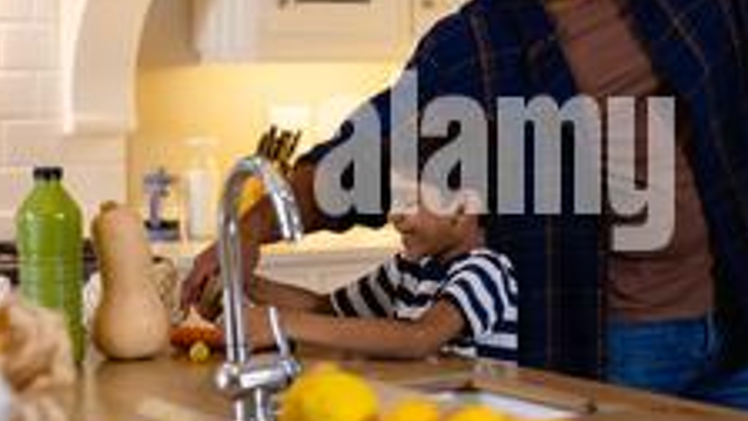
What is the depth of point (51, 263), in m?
2.857
